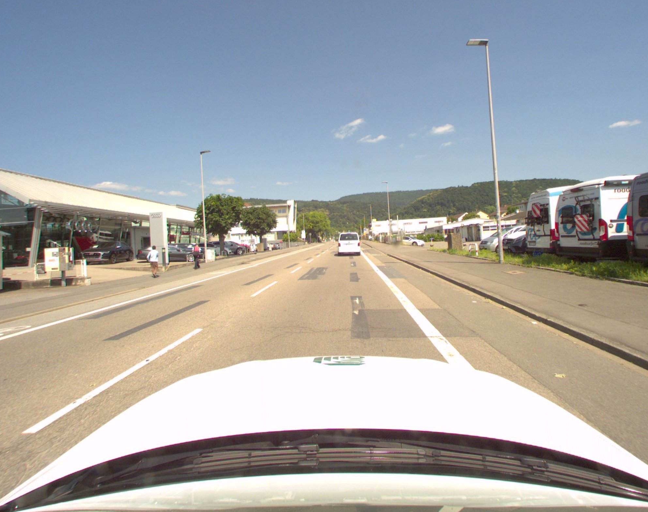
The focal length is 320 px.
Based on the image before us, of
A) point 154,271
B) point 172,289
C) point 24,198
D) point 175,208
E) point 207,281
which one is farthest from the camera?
point 175,208

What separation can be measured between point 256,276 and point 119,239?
21.5 meters

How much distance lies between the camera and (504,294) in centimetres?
716

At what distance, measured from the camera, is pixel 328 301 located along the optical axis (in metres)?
7.62

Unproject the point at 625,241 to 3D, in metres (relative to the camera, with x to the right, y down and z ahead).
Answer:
(7.62, -0.38, 7.70)

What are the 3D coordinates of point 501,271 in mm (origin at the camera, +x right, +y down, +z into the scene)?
(5992, 516, 10484)

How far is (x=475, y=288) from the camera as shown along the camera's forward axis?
8375mm

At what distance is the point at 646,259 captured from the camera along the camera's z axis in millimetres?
7285

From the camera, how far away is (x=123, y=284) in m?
15.4

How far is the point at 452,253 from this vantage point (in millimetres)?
18754

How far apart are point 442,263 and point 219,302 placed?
412 inches

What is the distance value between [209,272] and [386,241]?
3760 cm

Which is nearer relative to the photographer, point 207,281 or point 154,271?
point 207,281

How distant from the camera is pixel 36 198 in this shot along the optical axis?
21.7 m

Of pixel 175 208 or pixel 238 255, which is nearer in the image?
pixel 238 255

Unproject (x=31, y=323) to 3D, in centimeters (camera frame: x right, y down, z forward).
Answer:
(-711, 159, 808)

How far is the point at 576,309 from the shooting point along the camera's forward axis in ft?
17.8

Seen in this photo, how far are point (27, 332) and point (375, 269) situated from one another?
11824mm

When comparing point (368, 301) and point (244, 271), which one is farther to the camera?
point (244, 271)

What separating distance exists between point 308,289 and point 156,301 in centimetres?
447

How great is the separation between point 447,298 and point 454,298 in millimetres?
170

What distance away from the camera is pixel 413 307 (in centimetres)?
687

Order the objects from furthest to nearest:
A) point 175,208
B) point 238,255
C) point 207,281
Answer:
point 175,208
point 238,255
point 207,281
